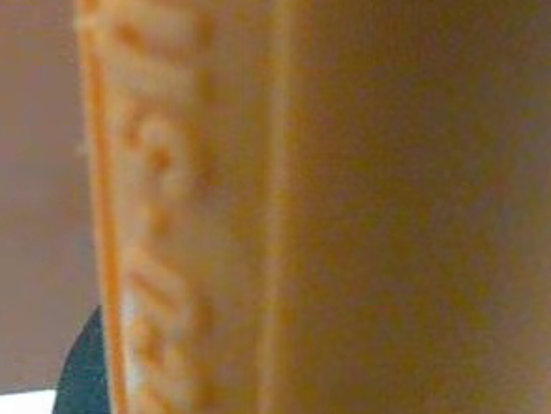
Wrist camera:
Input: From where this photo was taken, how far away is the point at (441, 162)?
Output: 5.0 cm
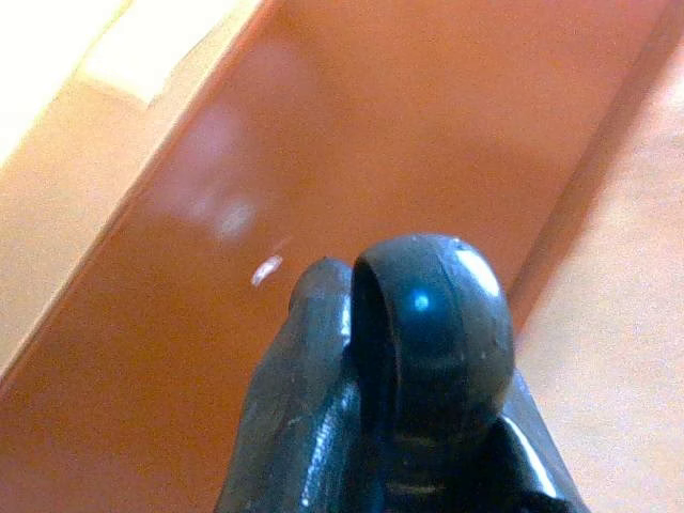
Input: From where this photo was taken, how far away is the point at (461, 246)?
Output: 6.6 cm
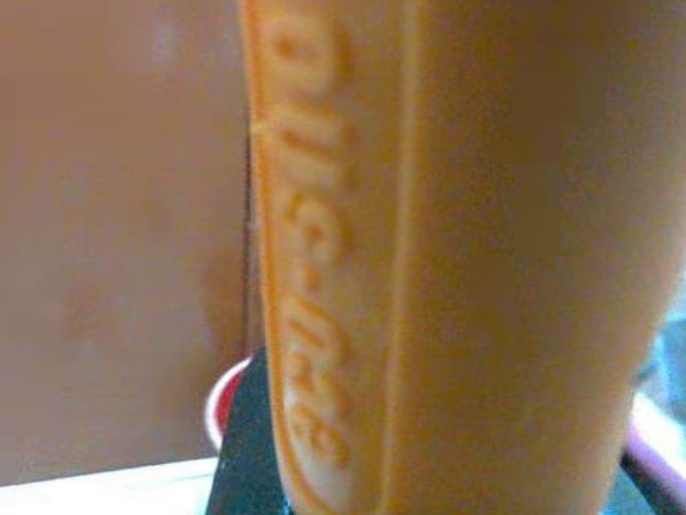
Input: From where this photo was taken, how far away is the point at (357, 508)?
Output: 6.7 cm
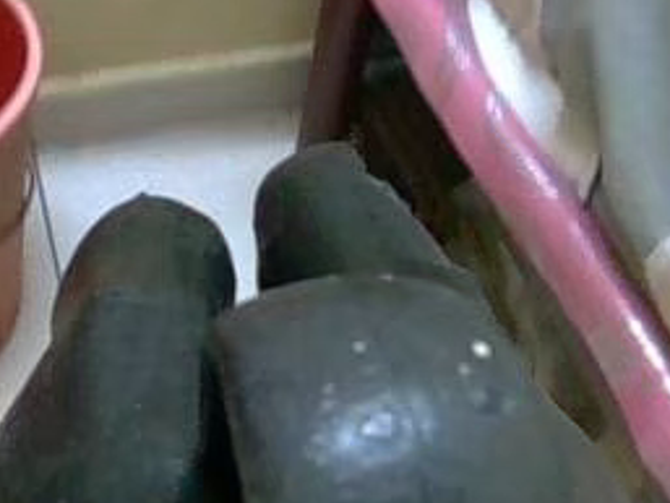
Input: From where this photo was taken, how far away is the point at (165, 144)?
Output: 100.1 cm
